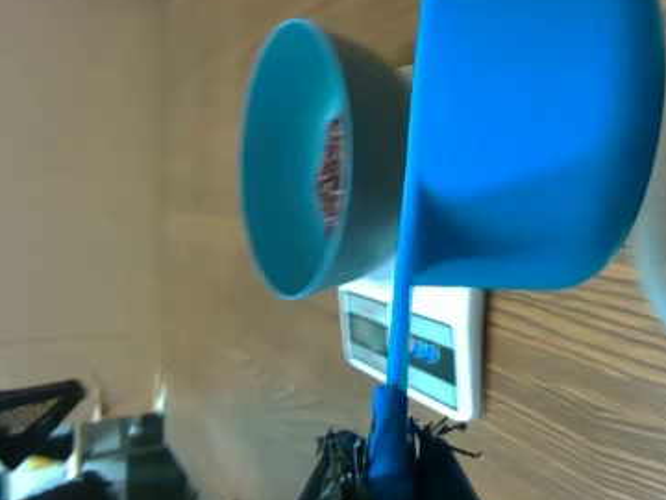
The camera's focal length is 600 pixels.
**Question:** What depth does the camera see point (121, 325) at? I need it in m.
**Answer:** That's 1.126 metres.

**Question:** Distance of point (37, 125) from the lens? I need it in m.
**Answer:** I'd say 0.993 metres.

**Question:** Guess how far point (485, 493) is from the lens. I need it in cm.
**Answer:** It's roughly 36.3 centimetres from the lens.

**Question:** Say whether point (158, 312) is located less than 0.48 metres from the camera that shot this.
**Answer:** no

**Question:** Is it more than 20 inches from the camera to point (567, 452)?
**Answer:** no

